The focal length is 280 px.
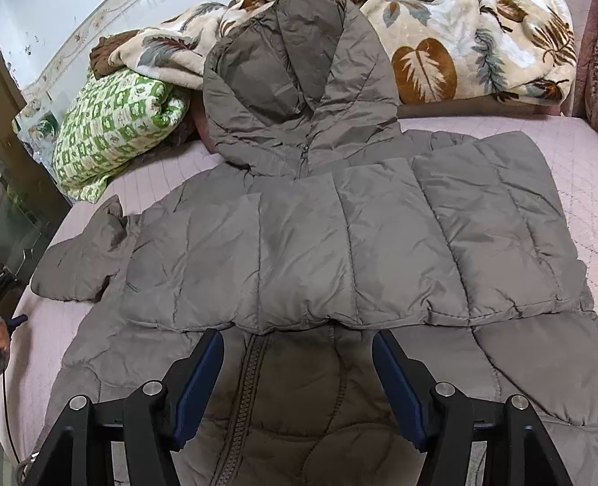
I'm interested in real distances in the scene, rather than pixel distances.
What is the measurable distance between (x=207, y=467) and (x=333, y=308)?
0.434ft

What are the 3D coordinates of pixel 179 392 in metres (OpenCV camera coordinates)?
(-0.037, 0.045, 0.070)

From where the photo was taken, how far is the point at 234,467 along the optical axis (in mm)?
120

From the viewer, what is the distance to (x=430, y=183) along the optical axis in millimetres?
211

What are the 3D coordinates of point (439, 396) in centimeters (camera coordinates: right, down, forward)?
(4.2, 4.5, 6.6)

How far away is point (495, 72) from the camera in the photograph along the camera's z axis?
0.947ft

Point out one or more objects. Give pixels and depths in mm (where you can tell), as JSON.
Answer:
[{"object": "leaf-patterned blanket", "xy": [437, 41]}, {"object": "zipper", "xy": [239, 409], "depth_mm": 150}, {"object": "large grey-brown hooded puffer jacket", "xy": [347, 243], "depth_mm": 189}]

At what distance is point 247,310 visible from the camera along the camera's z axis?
0.605 ft

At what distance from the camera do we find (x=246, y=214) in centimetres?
25.4

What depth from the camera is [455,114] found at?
0.377 metres

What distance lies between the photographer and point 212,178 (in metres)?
0.367

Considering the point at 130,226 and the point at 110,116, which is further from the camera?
the point at 110,116

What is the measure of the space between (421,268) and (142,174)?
1.962ft

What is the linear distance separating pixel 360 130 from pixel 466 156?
5.30 inches

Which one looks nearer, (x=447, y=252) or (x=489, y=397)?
(x=489, y=397)

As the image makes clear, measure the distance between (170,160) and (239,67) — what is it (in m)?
0.286

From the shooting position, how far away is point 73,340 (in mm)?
227

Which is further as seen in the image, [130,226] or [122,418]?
[130,226]
